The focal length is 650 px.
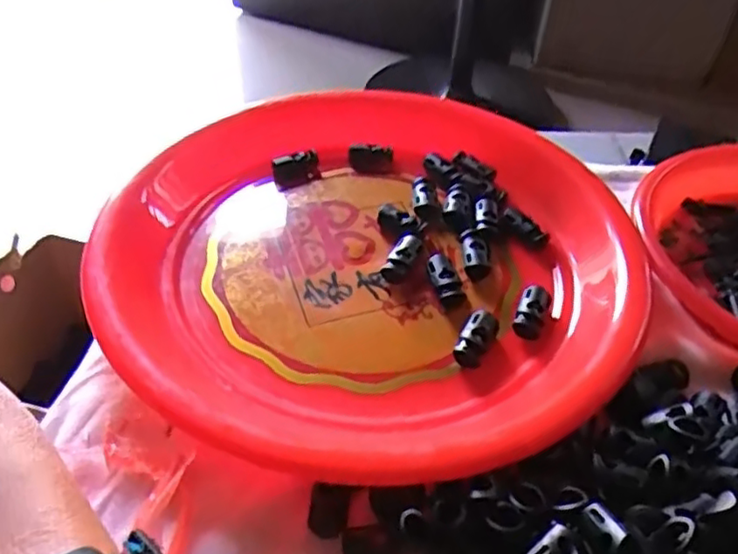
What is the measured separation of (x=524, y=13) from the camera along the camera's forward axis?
133.9cm

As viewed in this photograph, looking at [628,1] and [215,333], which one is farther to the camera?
[628,1]

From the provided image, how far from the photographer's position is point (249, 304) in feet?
1.018

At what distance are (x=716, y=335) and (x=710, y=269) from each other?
4.4 centimetres

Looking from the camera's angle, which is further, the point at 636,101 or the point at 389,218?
the point at 636,101

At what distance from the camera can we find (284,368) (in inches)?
11.36

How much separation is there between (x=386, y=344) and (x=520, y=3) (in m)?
1.197

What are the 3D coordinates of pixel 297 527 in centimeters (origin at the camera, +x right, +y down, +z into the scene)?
(-2.6, 9.1, 23.7)

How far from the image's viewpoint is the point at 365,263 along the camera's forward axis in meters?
0.331

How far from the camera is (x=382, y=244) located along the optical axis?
34.6 cm

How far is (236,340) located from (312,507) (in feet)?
0.286

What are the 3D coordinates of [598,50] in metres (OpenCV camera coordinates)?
(0.495, -0.488, 1.406)

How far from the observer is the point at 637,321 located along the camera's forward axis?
0.283 metres

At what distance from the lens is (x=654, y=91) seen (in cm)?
147.0

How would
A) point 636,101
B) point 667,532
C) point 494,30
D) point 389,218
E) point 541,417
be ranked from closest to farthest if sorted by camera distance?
point 667,532 → point 541,417 → point 389,218 → point 494,30 → point 636,101

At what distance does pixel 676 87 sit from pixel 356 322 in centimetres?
140.4

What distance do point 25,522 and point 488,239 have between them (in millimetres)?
240

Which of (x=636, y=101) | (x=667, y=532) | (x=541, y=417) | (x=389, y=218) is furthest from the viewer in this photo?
(x=636, y=101)

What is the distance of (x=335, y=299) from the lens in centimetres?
31.4

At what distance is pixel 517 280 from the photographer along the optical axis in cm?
32.6

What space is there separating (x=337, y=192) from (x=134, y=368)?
0.161 metres

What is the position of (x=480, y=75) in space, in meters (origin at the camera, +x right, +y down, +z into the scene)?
(0.219, -0.394, 1.279)

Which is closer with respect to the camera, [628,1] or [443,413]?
[443,413]
